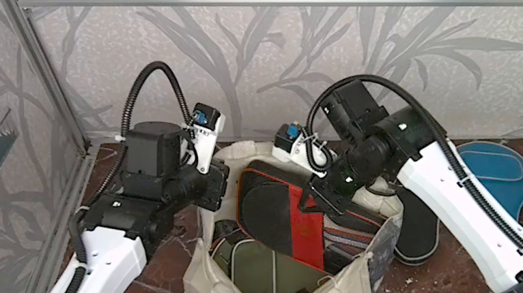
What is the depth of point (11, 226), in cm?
99.7
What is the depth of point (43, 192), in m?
1.120
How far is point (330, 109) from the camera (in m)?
0.677
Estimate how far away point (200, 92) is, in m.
1.166
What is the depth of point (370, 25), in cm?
104.3
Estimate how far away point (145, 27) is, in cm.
103.6
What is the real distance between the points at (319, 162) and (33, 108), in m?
0.707
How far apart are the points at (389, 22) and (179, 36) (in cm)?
43.9
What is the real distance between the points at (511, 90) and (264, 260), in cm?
71.4
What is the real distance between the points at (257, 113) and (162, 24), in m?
0.302
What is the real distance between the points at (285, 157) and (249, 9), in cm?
41.8
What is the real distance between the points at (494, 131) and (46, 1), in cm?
104.2
